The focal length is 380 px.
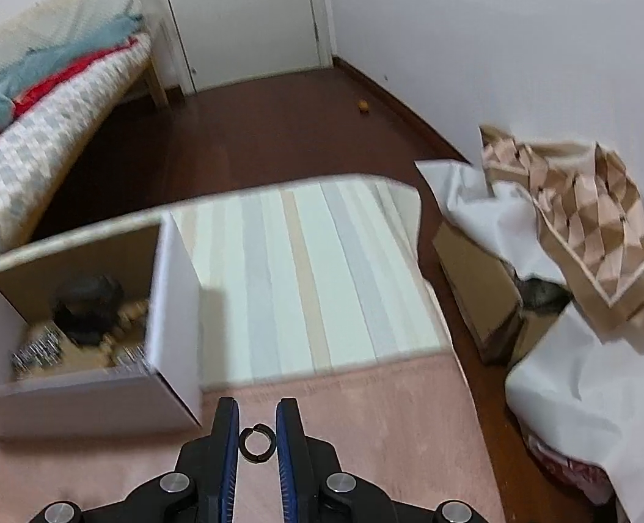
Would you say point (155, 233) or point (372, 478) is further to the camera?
point (155, 233)

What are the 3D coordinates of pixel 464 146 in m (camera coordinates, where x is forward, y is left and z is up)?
(1.139, -0.476, 0.382)

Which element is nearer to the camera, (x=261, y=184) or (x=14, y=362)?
(x=14, y=362)

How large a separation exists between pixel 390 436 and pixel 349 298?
0.106m

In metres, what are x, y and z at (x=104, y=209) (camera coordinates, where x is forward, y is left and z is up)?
(1.226, 0.795, 0.218)

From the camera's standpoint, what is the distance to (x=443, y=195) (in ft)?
2.673

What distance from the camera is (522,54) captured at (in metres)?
0.706

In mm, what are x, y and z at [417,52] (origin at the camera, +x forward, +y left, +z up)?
(1213, -380, 774)

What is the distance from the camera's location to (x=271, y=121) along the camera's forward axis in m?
1.620

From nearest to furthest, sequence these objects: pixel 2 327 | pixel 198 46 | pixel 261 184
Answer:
pixel 2 327
pixel 261 184
pixel 198 46

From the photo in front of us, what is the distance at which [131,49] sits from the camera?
1340 mm

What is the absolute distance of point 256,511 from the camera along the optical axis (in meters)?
0.167

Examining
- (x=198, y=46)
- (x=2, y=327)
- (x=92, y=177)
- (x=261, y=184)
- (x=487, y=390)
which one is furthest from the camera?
(x=198, y=46)

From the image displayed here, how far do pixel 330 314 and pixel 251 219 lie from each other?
0.436ft

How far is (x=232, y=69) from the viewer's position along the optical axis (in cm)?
209.7

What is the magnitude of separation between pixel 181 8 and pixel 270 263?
2.181 m

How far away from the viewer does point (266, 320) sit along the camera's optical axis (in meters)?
0.261

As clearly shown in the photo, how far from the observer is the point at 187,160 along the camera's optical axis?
1415 millimetres

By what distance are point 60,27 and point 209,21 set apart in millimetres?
872

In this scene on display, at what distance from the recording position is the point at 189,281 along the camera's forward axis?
0.835ft

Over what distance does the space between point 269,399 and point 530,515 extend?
0.611m

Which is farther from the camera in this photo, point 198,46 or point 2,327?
point 198,46

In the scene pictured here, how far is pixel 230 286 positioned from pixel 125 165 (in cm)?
150.0
